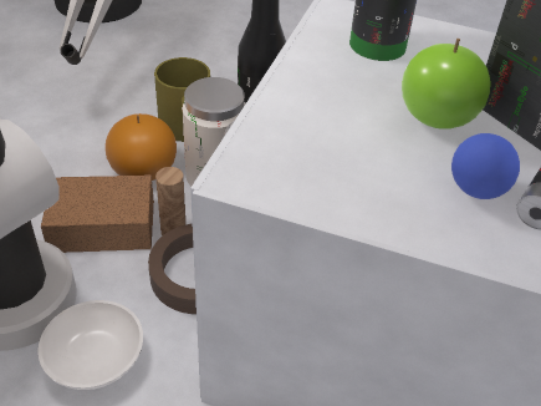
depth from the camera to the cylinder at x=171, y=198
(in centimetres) 69.7
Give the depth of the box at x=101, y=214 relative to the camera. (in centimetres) 70.8
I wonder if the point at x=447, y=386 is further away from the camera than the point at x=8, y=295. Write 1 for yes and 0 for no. 0
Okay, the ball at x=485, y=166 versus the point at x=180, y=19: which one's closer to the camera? ball at x=485, y=166
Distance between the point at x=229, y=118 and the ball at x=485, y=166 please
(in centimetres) 37.1
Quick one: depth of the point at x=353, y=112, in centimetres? 49.2
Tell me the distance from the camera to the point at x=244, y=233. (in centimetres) 43.3
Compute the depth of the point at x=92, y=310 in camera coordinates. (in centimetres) 65.5
